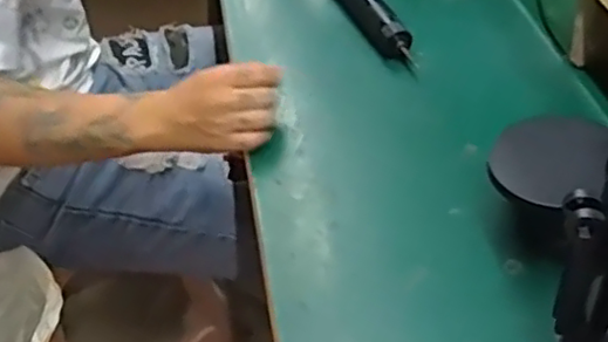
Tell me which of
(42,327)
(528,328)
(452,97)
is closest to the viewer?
(528,328)

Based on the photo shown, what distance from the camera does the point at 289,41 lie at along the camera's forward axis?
82.1cm

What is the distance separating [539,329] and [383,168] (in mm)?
214

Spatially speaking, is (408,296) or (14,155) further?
(14,155)

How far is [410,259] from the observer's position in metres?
0.571

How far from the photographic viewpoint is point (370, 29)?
785 millimetres

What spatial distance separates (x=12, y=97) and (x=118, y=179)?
0.729 ft

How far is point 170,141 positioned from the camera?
0.661 metres

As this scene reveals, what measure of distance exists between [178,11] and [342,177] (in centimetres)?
68.4

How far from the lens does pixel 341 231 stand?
1.954ft

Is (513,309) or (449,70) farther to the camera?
(449,70)

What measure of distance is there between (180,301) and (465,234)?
0.941 m

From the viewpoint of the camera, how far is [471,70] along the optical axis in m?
0.750

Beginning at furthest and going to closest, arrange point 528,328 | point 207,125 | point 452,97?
point 452,97
point 207,125
point 528,328

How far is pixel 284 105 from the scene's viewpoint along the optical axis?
0.720m

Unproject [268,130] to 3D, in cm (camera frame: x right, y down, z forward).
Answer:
(-3.2, -3.7, 66.7)

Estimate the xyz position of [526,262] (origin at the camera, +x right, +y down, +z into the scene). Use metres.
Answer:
(0.177, 0.073, 0.551)

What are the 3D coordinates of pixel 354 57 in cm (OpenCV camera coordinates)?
(5.6, -12.3, 77.7)

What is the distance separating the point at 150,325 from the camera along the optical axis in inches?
55.84

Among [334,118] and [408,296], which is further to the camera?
[334,118]

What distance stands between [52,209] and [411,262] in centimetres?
49.2

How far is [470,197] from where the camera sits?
0.613 meters

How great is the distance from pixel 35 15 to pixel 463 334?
61.5cm
